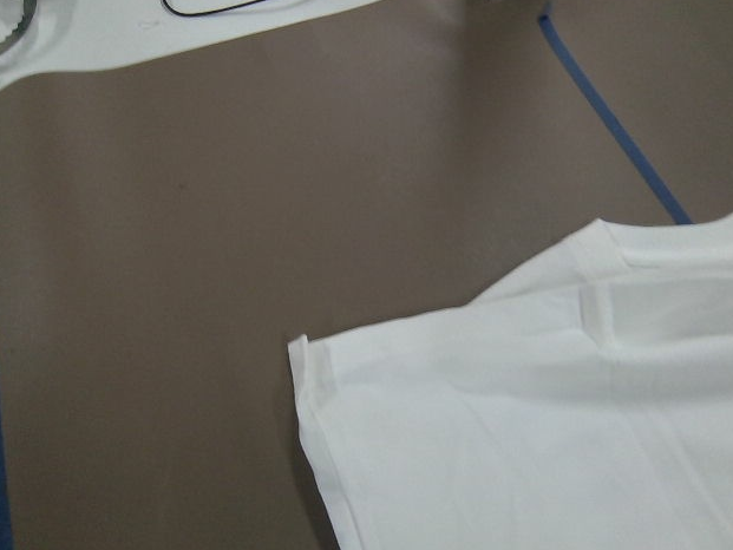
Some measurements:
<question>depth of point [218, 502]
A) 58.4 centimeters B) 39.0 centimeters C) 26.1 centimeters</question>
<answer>C</answer>
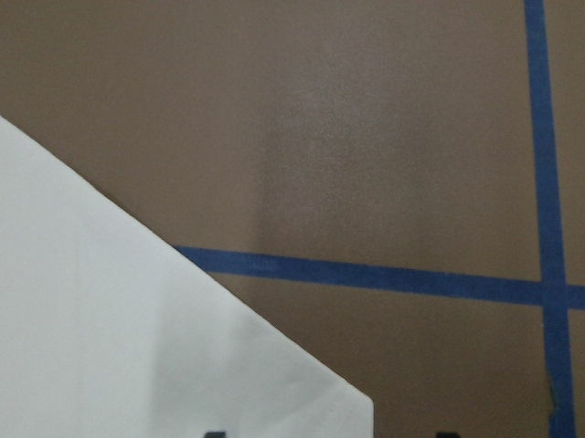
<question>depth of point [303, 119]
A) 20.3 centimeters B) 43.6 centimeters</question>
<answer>A</answer>
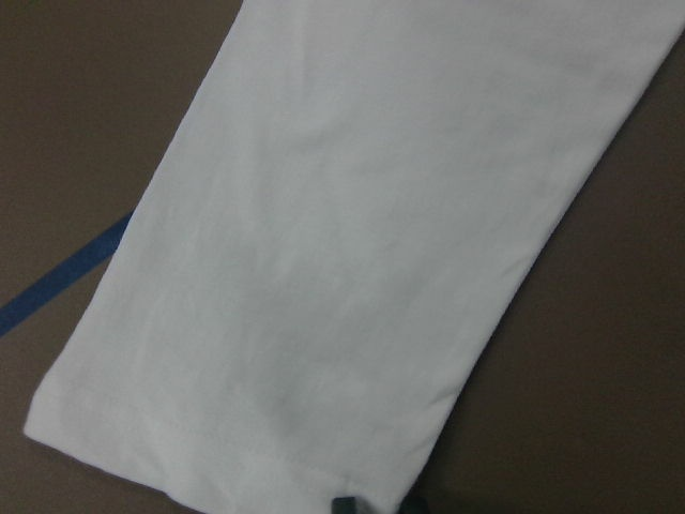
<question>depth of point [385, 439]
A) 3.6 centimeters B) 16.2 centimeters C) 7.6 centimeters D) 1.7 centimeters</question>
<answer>B</answer>
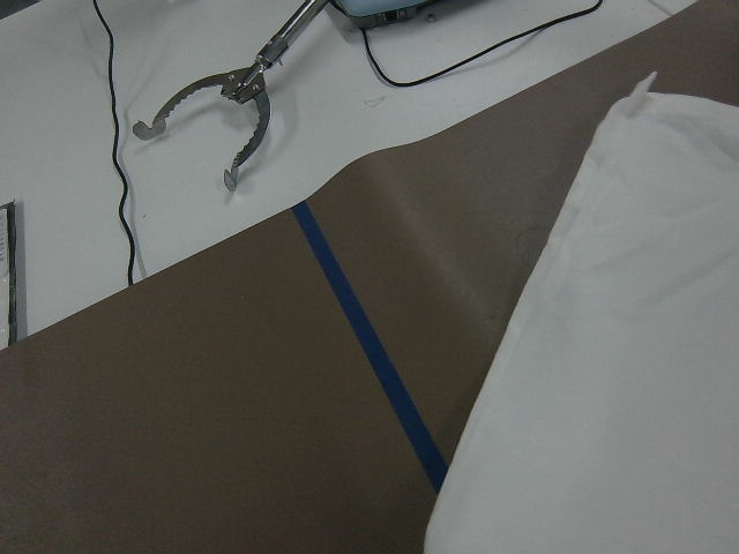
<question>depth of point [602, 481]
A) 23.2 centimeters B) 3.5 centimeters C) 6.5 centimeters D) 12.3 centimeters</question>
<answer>A</answer>
